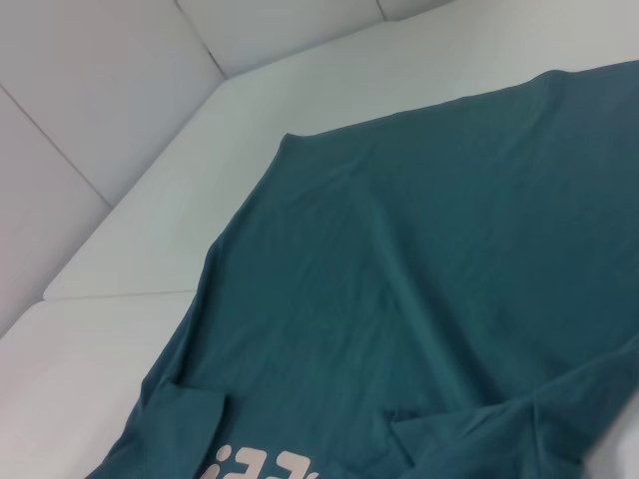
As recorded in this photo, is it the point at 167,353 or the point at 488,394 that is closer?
the point at 488,394

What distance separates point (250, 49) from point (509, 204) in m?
0.818

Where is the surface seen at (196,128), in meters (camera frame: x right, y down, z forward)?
(-0.242, -0.213, 1.136)

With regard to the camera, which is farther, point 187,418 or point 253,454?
point 187,418

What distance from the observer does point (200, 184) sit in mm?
925

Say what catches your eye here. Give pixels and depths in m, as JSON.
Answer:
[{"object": "shirt", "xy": [428, 280], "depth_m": 0.492}]

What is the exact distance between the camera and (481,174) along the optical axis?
1.870ft

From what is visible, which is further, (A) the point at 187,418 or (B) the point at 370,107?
(B) the point at 370,107

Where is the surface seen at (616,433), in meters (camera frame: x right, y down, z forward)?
(0.159, 0.105, 0.334)

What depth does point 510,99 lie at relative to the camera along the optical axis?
64.4cm

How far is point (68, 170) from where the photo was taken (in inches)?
39.43

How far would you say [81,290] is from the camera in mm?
859

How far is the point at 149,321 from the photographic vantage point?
69.9 centimetres

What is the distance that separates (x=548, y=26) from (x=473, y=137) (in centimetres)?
21.1

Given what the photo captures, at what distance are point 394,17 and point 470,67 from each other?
1.046 ft

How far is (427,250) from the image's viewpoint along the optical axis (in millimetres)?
526

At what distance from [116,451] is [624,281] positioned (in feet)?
1.409

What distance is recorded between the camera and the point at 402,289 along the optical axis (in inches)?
19.49
